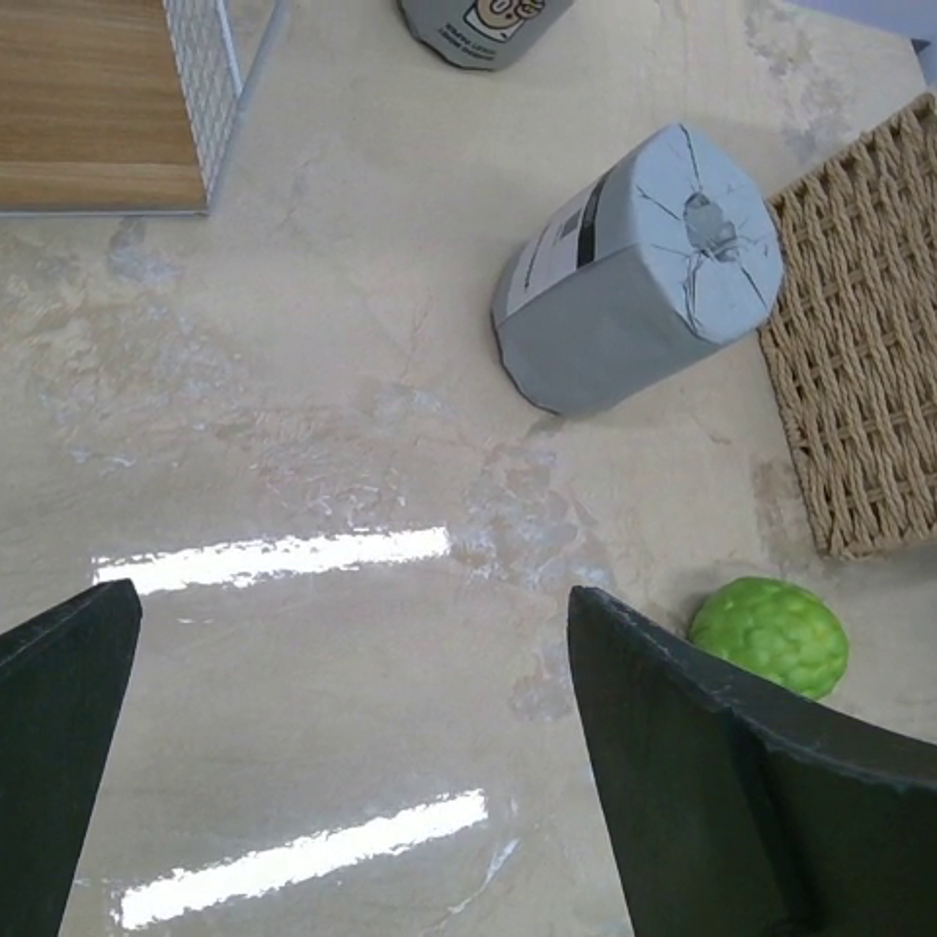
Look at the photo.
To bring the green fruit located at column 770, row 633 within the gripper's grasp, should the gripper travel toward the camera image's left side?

No.

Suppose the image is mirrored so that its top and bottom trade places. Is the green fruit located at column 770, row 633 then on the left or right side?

Right.

